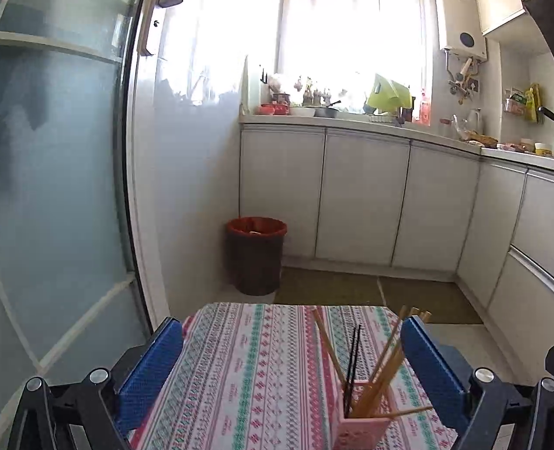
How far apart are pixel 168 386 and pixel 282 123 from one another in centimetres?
112.2

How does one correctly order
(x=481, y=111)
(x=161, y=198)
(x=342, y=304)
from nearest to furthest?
1. (x=161, y=198)
2. (x=342, y=304)
3. (x=481, y=111)

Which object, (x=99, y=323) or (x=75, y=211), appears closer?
(x=75, y=211)

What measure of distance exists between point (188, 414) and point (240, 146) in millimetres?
1146

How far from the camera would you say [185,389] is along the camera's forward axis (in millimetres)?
400

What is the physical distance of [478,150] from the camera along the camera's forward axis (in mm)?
1010

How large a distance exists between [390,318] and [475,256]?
0.811 meters

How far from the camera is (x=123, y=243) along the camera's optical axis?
0.410 meters

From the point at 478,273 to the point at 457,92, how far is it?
48.97 inches

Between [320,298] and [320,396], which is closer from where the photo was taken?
[320,396]

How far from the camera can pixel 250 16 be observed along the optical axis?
3.393 ft

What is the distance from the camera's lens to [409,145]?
3.622 feet

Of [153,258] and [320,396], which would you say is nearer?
[320,396]

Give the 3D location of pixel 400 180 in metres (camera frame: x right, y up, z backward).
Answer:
(0.579, 0.218, -1.163)

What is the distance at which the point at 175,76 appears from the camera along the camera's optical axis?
23.67 inches

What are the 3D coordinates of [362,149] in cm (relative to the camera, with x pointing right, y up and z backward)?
(38.6, 35.3, -115.7)

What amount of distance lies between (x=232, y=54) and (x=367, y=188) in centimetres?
85.9

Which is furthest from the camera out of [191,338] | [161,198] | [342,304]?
[342,304]

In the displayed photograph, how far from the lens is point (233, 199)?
1.254 meters

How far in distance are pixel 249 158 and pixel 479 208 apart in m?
1.171

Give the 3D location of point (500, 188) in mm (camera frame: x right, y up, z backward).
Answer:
(966, 184, -862)

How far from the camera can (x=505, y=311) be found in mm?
733

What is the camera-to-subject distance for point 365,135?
113.3cm
